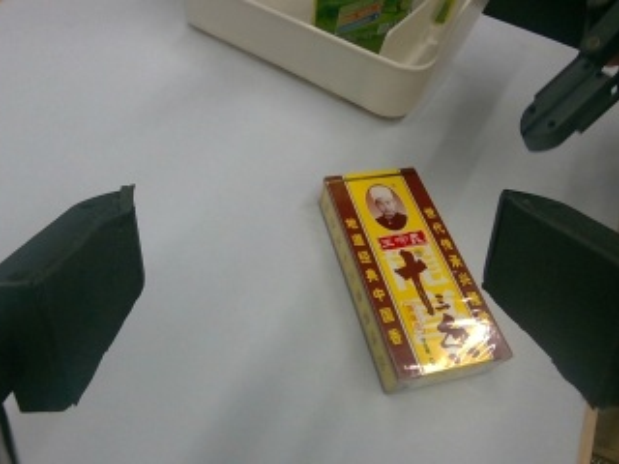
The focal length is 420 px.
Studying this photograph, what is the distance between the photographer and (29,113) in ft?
0.89

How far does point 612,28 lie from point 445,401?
188 mm

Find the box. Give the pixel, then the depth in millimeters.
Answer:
[414, 281], 212 millimeters

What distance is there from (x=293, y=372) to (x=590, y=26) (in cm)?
21.8

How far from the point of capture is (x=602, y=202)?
30.4 centimetres

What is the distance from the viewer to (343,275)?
0.773ft

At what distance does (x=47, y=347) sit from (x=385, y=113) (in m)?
0.28

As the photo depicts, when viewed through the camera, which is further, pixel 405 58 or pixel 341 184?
pixel 405 58

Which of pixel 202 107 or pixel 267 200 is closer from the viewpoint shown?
pixel 267 200

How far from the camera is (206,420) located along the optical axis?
0.18 metres

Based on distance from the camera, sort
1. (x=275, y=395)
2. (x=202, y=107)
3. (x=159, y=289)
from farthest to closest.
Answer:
(x=202, y=107), (x=159, y=289), (x=275, y=395)

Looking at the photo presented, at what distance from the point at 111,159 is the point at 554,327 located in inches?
10.04

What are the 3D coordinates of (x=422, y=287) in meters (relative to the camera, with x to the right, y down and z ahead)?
(0.056, 0.027, 0.211)

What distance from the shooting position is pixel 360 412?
0.19m

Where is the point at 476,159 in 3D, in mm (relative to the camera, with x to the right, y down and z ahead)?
(121, -53, 311)

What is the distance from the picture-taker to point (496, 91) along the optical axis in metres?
0.37

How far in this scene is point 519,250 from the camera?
89 mm

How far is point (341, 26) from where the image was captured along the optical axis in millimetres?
297
